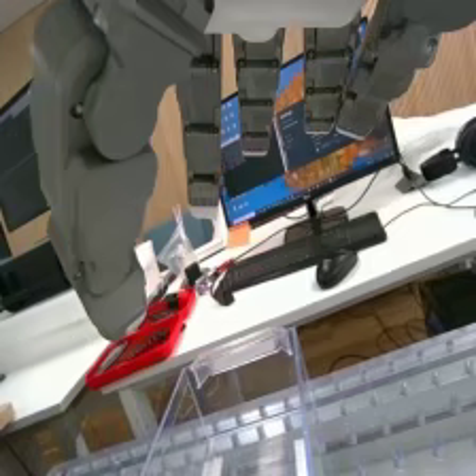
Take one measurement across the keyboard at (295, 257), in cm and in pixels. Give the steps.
True size ~ 44.0 cm
Edges: (216, 290), (379, 223)
Size in pixels = sqrt((379 - 216)**2 + (290 - 223)**2) = 176 px
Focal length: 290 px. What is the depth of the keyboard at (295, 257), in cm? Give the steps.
Depth = focal length * true size / size in pixels = 290 * 44.0 / 176 = 72.5 cm
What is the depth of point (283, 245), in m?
0.87
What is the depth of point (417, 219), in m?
0.68
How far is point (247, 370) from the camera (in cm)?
27.3
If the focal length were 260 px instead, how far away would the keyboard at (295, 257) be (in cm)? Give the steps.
Depth = focal length * true size / size in pixels = 260 * 44.0 / 176 = 65.0 cm
